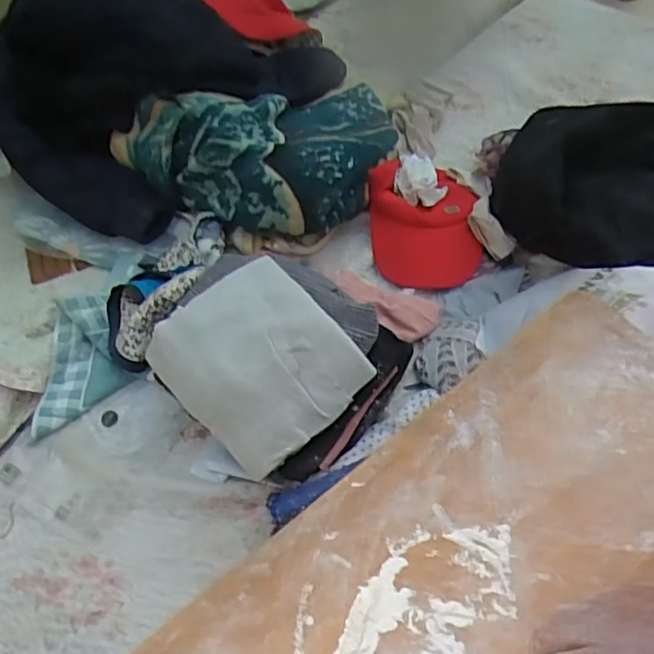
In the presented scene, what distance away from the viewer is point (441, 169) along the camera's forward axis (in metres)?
1.011

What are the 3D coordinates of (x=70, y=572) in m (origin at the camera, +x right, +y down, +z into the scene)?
(-0.306, 0.293, 0.715)

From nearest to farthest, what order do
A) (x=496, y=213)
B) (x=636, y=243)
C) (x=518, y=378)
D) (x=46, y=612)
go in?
(x=518, y=378), (x=46, y=612), (x=636, y=243), (x=496, y=213)

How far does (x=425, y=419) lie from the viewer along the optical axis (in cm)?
50.7

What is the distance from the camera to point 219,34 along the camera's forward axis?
923mm

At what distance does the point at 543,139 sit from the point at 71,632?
91.6cm

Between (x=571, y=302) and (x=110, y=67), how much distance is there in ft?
2.302

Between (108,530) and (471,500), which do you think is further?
(108,530)

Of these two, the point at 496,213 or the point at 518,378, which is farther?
the point at 496,213

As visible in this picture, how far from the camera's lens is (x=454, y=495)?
474mm

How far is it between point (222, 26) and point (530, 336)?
72.7 centimetres

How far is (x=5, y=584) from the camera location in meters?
0.703

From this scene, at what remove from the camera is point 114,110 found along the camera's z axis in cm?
89.6

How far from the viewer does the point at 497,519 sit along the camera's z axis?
46.3 centimetres

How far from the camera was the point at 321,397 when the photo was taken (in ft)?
2.253

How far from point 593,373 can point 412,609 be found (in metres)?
0.255

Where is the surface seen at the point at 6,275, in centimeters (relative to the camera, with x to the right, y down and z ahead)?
(-48.5, -7.8, 90.5)

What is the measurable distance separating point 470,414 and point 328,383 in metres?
0.217

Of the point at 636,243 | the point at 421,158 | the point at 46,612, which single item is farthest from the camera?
the point at 421,158

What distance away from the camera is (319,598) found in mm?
438

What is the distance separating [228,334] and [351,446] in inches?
8.51

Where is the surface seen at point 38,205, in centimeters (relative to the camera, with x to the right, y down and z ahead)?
(-42.5, -17.9, 88.0)

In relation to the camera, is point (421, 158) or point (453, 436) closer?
point (453, 436)
